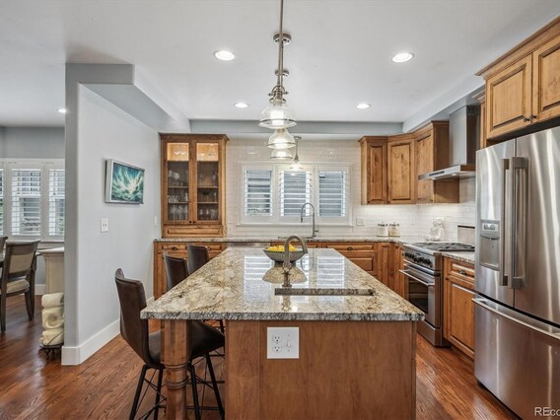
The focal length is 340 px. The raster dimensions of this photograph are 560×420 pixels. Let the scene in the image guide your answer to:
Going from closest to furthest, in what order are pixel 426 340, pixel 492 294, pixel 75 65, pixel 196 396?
pixel 196 396 → pixel 492 294 → pixel 75 65 → pixel 426 340

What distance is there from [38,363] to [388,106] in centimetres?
442

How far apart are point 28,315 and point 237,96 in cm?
364

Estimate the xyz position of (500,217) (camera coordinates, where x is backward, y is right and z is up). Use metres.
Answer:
(-2.18, 1.42, -0.05)

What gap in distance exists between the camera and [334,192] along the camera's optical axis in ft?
17.8

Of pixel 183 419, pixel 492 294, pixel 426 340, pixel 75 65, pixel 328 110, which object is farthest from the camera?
pixel 328 110

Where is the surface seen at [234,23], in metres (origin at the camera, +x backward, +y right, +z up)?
(-2.26, -0.30, 1.24)

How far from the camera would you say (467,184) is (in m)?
3.99

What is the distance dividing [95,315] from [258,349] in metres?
2.48

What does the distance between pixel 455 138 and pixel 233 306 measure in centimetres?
330

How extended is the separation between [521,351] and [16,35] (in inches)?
157

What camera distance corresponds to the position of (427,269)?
3.43 m

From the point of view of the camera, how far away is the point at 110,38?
248 cm

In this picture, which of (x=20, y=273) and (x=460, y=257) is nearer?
(x=460, y=257)

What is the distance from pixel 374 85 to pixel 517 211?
1897 millimetres

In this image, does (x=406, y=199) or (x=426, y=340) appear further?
(x=406, y=199)

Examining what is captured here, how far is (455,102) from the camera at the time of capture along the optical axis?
3439 mm

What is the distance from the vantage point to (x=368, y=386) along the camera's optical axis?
141cm

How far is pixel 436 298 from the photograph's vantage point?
3.30 meters

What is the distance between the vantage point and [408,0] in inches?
78.9

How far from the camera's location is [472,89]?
3165 millimetres

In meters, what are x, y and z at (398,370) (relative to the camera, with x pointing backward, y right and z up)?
(-1.41, 0.50, -0.67)

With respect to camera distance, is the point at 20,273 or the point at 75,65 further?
the point at 20,273
